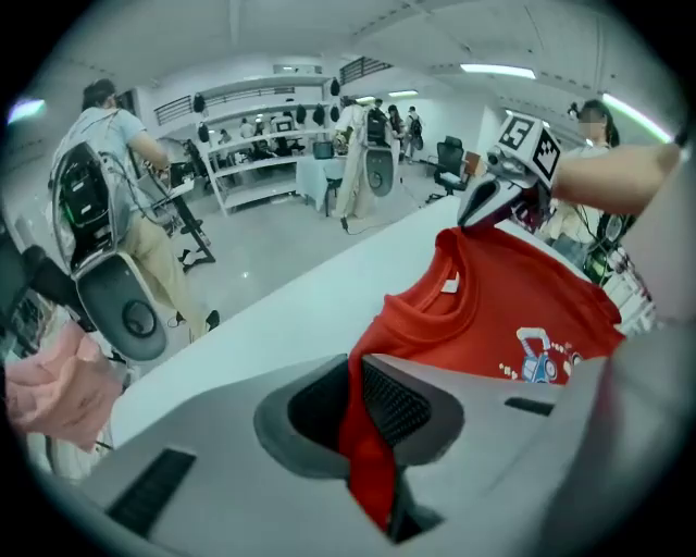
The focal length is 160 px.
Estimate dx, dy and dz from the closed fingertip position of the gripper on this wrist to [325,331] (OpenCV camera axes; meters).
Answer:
(-0.031, -0.002, 0.032)

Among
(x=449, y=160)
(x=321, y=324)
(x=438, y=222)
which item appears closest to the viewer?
(x=321, y=324)

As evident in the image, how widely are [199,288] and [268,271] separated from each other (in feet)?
2.15

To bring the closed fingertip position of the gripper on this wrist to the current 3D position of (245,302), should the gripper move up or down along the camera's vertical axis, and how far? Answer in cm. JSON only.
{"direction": "down", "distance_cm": 15.7}

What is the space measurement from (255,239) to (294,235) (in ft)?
1.47

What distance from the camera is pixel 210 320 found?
92.5 centimetres

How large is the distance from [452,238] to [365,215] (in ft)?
6.36

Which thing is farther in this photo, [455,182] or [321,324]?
[455,182]

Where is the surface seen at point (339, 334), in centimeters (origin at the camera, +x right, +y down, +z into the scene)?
(-1.0, 5.3, 14.0)

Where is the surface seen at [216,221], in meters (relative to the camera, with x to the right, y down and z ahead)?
(-2.021, -0.800, 2.003)

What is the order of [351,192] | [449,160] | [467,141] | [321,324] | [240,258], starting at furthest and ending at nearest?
[467,141] > [449,160] > [351,192] > [240,258] > [321,324]

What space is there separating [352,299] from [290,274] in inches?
48.64

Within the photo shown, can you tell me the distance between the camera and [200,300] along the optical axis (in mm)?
1045

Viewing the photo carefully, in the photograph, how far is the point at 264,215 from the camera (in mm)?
2041

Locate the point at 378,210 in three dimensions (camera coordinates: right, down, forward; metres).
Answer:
(0.386, -0.891, 2.182)

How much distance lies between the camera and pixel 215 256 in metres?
1.44

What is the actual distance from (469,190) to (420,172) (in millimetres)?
4946

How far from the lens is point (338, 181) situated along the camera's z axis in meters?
1.83

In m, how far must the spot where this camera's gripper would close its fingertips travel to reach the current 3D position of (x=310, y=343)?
0.05

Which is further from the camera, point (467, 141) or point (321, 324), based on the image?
point (467, 141)

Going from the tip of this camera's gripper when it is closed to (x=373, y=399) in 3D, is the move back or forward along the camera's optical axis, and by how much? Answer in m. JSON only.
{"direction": "back", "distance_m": 0.022}

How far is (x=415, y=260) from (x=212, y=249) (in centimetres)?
212.4

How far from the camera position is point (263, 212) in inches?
83.45

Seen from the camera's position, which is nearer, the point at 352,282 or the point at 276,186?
the point at 352,282

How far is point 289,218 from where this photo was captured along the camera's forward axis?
198.9cm

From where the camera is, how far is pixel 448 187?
2181 mm

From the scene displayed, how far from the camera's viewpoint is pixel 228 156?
7.521ft
